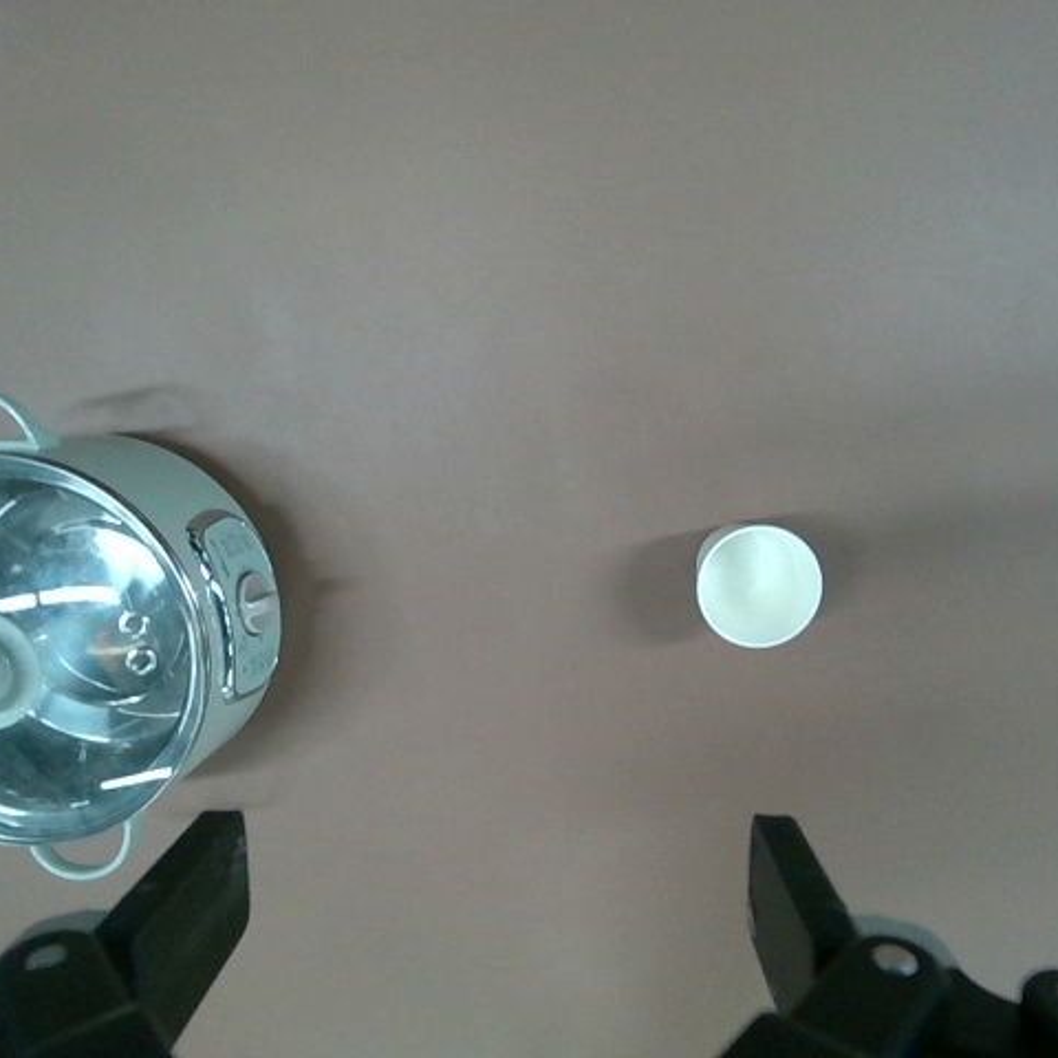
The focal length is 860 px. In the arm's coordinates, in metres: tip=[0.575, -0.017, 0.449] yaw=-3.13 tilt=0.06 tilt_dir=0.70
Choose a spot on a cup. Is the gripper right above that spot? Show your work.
Cup: at (757, 574)
Where the gripper would land: (567, 544)
Error right in the image ≈ 0.122 m
Error up in the image ≈ -0.010 m
Image right, in the arm's axes = (cos(yaw), sin(yaw)) = (cos(-3.13), sin(-3.13)) = (-1.000, -0.012)
Image up, in the arm's axes = (-sin(yaw), cos(yaw)) = (0.012, -1.000)
Move = error right * image right + error up * image up = 0.122 * (-1.000, -0.012) + (-0.010) * (0.012, -1.000) = (-0.122, 0.009) m
Target = tip + move = (0.575, -0.017) + (-0.122, 0.009) = (0.453, -0.008) m
Length of the move = sqrt((-0.122)^2 + 0.009^2) = 0.122 m
Lined up (within 0.02 m)? 0.122 >= 0.02, so no
